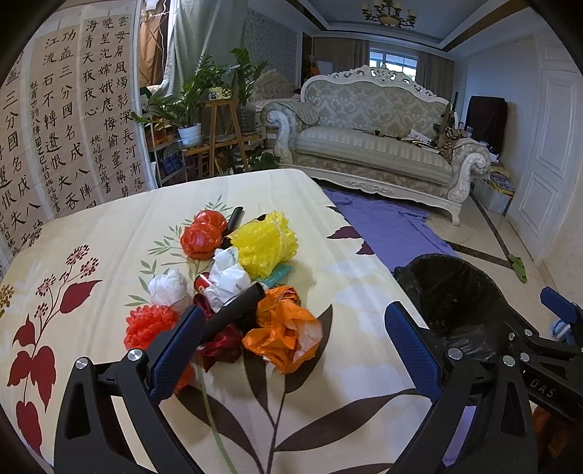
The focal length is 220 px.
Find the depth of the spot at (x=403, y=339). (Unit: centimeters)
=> ~8.7 cm
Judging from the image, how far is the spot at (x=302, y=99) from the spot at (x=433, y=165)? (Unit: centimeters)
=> ~157.1 cm
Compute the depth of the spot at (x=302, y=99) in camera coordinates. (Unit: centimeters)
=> ~208.4 cm
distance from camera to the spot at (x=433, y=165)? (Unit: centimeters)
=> ~132.3 cm
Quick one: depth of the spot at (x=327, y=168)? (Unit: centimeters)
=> ~167.9 cm
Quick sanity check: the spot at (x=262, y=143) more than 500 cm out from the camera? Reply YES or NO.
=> NO
